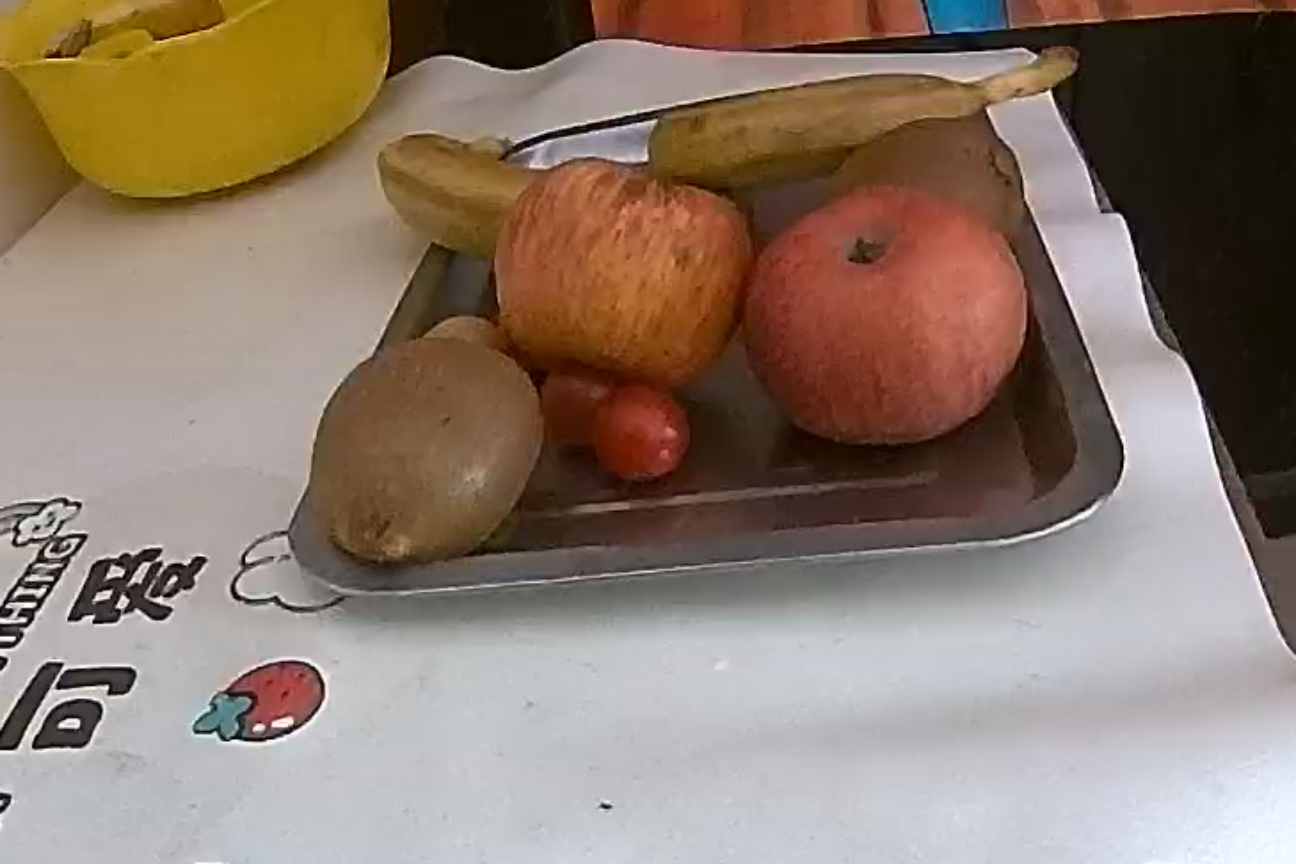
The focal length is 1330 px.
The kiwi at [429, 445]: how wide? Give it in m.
0.056 meters
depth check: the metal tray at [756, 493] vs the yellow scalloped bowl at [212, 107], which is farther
the yellow scalloped bowl
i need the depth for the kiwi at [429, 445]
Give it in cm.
30.8 centimeters
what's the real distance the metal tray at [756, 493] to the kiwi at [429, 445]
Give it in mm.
83 millimeters
